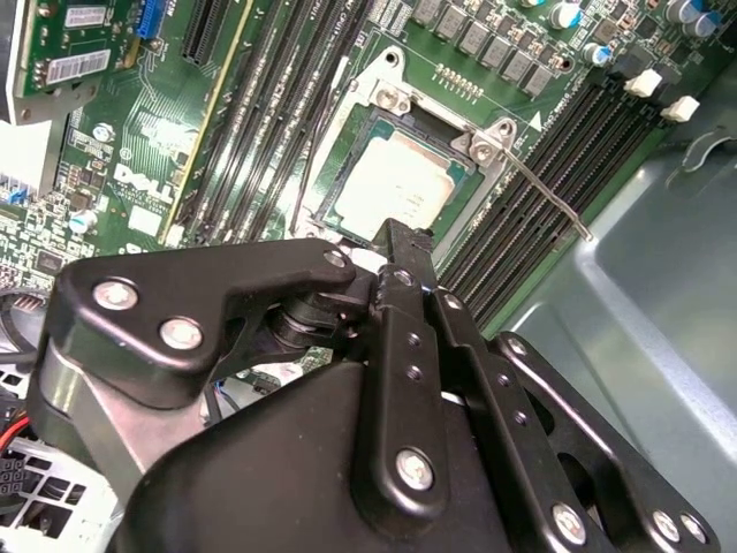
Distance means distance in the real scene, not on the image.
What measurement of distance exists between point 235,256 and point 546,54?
6.00 inches

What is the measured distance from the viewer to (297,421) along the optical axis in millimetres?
69

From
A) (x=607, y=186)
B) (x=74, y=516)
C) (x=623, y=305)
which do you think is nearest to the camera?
(x=623, y=305)

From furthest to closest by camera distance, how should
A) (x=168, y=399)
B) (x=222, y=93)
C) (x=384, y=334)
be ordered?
(x=222, y=93) > (x=384, y=334) > (x=168, y=399)

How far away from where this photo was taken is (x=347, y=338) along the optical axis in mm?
111

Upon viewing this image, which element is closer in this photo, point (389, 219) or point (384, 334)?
point (384, 334)

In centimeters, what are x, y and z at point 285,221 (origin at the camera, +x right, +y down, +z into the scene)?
(-3.8, -2.4, 21.3)

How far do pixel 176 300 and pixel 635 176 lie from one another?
206 mm

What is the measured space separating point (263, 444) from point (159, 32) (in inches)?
6.82

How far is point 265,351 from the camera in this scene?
105mm

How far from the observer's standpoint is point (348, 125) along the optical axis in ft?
0.625

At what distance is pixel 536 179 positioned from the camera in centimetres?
20.0

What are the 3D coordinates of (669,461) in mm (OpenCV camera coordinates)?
(93, 58, 139)

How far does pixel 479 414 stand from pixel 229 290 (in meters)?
0.053

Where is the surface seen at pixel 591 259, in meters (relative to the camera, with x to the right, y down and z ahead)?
(0.104, -0.007, 0.211)

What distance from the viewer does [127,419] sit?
6.3cm

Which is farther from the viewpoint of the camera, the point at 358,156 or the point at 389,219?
the point at 358,156

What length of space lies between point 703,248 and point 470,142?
9.6 cm

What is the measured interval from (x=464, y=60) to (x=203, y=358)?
0.526ft

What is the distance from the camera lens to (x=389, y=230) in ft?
0.524

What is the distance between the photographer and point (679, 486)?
0.438 ft

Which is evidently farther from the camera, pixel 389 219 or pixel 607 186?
pixel 607 186

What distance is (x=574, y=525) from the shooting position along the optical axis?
67mm
